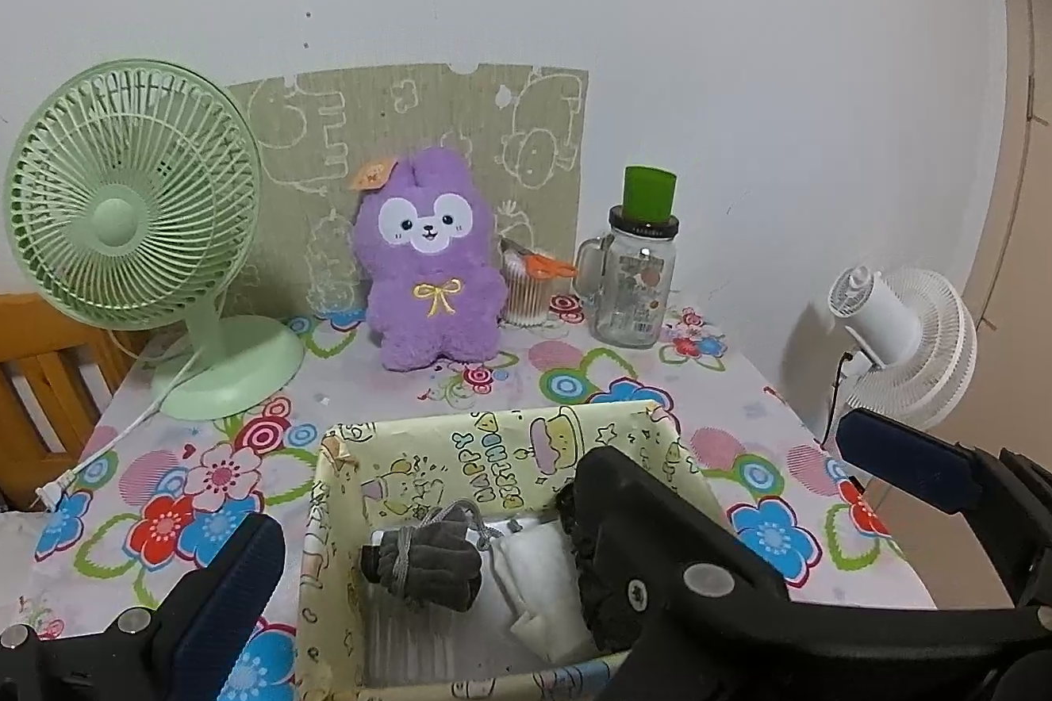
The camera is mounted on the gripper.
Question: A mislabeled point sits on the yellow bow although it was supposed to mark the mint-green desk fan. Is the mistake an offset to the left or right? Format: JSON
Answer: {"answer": "right"}

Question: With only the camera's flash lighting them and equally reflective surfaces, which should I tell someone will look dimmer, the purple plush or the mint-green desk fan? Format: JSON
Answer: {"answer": "the purple plush"}

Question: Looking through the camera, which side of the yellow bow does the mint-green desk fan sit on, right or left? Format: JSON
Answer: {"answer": "left"}

